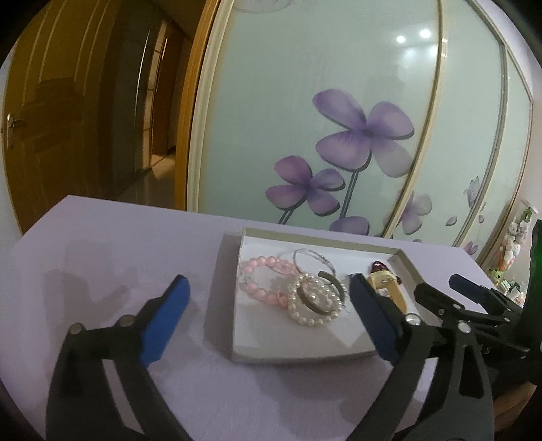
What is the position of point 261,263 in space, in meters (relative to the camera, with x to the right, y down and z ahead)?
(-0.012, 0.054, 0.269)

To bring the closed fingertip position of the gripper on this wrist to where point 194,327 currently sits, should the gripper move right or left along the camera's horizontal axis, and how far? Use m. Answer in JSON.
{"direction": "left", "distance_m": 0.075}

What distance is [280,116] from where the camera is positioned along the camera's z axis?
0.57 m

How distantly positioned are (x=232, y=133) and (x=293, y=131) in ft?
0.62

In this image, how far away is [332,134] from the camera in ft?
2.01

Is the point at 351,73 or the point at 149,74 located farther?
the point at 149,74

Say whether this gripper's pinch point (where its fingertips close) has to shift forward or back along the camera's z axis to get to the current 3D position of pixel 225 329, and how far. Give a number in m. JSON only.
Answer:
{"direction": "forward", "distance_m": 0.055}

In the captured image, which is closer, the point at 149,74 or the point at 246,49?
the point at 246,49

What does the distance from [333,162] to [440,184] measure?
645 mm

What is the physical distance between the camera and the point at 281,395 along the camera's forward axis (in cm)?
13.4

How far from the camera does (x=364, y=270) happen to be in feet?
1.01

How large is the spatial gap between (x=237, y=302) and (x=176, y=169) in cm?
53.1

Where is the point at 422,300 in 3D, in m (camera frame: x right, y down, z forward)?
(0.129, 0.066, 0.131)

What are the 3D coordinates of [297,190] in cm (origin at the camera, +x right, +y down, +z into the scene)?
(9.3, -10.7, 71.2)

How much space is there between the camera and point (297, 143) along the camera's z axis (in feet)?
2.04

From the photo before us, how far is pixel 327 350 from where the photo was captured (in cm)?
18.2

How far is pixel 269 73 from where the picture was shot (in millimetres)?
499

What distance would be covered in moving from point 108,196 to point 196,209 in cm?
139.4

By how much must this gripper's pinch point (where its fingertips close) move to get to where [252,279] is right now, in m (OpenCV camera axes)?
(-0.021, 0.035, 0.115)

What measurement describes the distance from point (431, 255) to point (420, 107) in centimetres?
56.9

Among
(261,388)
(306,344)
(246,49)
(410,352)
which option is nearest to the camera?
(410,352)

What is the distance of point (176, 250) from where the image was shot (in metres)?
0.26

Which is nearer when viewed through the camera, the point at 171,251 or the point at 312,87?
the point at 171,251

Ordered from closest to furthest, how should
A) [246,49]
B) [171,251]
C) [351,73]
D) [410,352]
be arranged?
[410,352], [171,251], [246,49], [351,73]

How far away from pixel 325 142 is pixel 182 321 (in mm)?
632

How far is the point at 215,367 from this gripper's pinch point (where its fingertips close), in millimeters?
108

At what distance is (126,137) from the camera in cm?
157.2
